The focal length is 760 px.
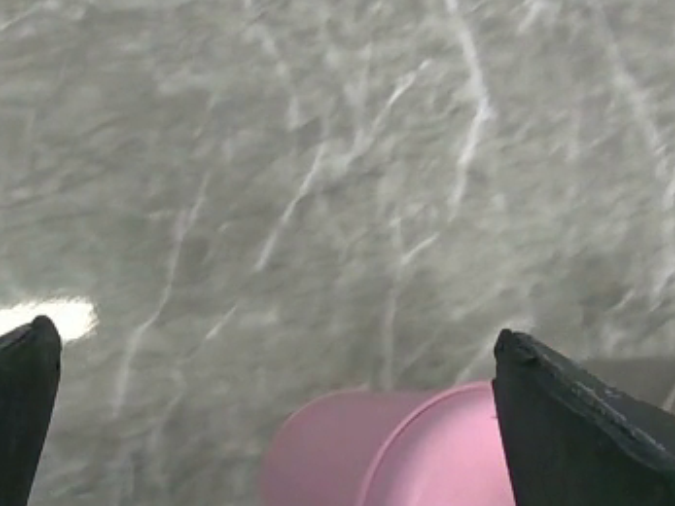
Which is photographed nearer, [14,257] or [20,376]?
[20,376]

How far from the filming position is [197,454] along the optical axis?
379mm

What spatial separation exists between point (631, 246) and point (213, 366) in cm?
27.9

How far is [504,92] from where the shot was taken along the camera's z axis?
0.479 m

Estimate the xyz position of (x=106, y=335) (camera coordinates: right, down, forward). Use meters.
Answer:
(-0.115, 0.041, 0.373)

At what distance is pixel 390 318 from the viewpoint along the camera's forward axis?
427 mm

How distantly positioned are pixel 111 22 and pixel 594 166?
0.307 m

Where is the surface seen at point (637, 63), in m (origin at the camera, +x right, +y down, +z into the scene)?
(0.202, -0.128, 0.521)

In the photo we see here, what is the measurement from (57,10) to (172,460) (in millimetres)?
239

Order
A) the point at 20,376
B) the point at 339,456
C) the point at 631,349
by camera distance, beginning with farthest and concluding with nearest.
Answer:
1. the point at 631,349
2. the point at 339,456
3. the point at 20,376

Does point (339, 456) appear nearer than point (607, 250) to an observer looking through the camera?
Yes

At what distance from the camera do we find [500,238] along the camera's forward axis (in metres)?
0.460

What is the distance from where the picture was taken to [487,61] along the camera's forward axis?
0.478m

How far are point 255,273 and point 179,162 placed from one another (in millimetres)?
71

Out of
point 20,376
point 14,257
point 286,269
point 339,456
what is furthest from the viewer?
point 286,269

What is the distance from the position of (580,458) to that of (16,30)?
1.210ft

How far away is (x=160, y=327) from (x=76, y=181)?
0.279 feet

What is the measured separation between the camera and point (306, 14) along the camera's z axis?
44.0 centimetres

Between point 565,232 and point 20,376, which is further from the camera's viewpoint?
point 565,232

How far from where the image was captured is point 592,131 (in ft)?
1.633

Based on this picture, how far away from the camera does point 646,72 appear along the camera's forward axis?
0.522 metres

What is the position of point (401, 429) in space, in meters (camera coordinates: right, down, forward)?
(0.022, 0.061, 0.264)

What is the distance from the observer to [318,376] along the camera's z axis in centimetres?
40.7
